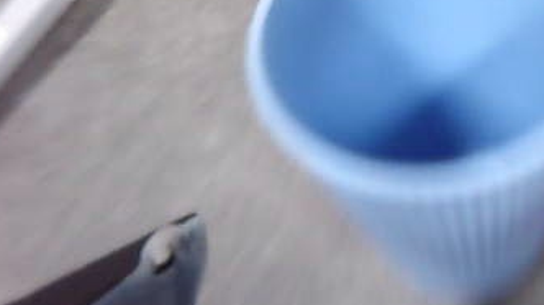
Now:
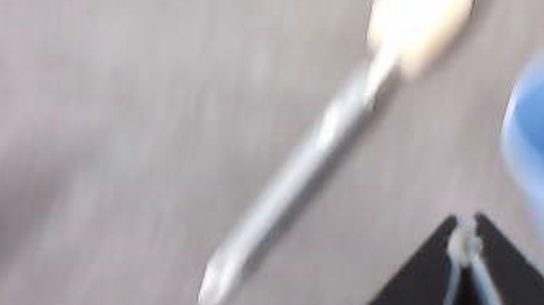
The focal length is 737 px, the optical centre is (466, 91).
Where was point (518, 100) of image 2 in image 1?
[272, 14]
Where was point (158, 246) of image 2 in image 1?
out of view
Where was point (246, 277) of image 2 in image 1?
out of view
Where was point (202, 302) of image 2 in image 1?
out of view
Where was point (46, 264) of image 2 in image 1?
out of view
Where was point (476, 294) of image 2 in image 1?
on the gripper
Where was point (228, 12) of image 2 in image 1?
out of view
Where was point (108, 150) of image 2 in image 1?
out of view
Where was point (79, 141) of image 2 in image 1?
out of view
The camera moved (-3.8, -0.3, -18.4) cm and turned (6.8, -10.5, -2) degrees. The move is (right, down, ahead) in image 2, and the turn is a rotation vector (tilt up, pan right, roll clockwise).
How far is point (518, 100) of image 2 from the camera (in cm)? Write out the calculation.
Match in image 1: (272, 14)
Lens distortion: small
Corrected for the turn = (272, 14) rotated by (-6.8, 10.5, 2) degrees = (413, 99)
Shift in x = 413 - 518 = -105 px
Pixels from centre = 413 - 466 = -53 px
Depth = (focal length × move right - pixels from centre × move ahead) / shift = (737 × (-3.8) - (-53) × (-18.4)) / (-105) = (-2800.6 - 975.2) / (-105) = -3775.8 / (-105) = 36.0 cm
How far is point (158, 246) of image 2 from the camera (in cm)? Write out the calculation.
Match in image 1: out of view, so can't triangulate
Depth by eye ≈ 47.3 cm
